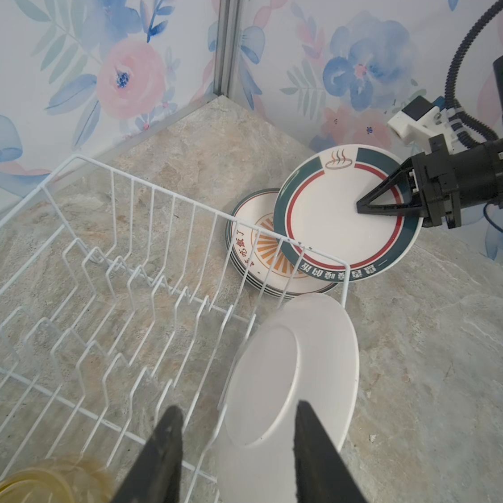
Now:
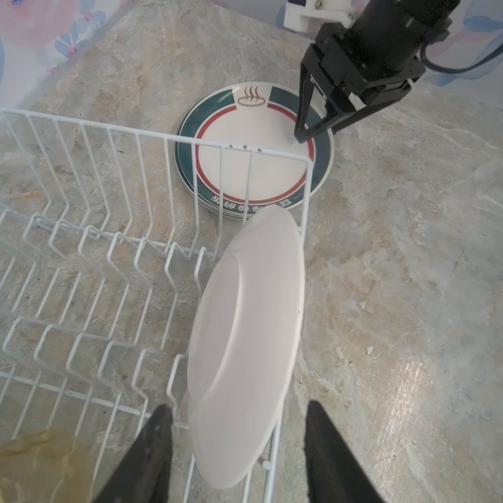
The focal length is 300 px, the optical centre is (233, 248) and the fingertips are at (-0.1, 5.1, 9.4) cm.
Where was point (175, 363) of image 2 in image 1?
[221, 415]
